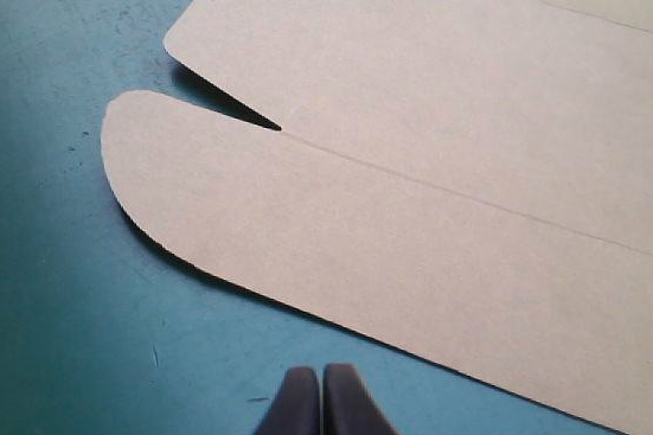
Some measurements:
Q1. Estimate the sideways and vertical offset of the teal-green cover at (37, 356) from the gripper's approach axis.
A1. left 12.4 centimetres, down 6.3 centimetres

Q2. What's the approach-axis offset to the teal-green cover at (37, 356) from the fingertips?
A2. 13.0 centimetres

